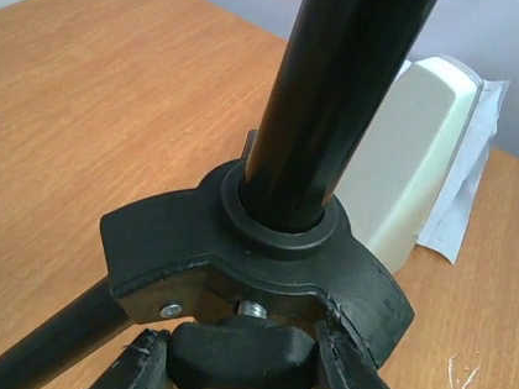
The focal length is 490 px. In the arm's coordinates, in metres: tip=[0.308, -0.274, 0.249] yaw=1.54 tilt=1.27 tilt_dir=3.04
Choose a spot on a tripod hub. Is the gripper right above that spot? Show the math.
Tripod hub: pixel (205, 252)
Where the gripper would land: (241, 357)
Gap right in the picture ≈ -0.010 m
Gap up in the picture ≈ 0.015 m
Picture right, in the arm's axes = (cos(yaw), sin(yaw)) = (cos(1.54), sin(1.54)) = (0.031, 1.000)
Picture up, in the arm's axes = (-sin(yaw), cos(yaw)) = (-1.000, 0.031)
Move = gap right × picture right + gap up × picture up = -0.010 × (0.031, 1.000) + 0.015 × (-1.000, 0.031) = (-0.015, -0.010) m
New position = tip + move = (0.308, -0.274) + (-0.015, -0.010) = (0.293, -0.284) m
Length of the move = √((-0.015)² + (-0.010)²) = 0.018 m
Lined up (within 0.02 m)? 0.018 < 0.02, so yes
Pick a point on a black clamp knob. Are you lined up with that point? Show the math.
Black clamp knob: pixel (240, 369)
Where the gripper would land: (241, 357)
Gap right in the picture ≈ -0.003 m
Gap up in the picture ≈ -0.008 m
Picture right, in the arm's axes = (cos(yaw), sin(yaw)) = (cos(1.54), sin(1.54)) = (0.031, 1.000)
Picture up, in the arm's axes = (-sin(yaw), cos(yaw)) = (-1.000, 0.031)
Move = gap right × picture right + gap up × picture up = -0.003 × (0.031, 1.000) + (-0.008) × (-1.000, 0.031) = (0.008, -0.003) m
New position = tip + move = (0.308, -0.274) + (0.008, -0.003) = (0.316, -0.277) m
Length of the move = √(0.008² + (-0.003)²) = 0.009 m
Lined up (within 0.02 m)? 0.009 < 0.02, so yes
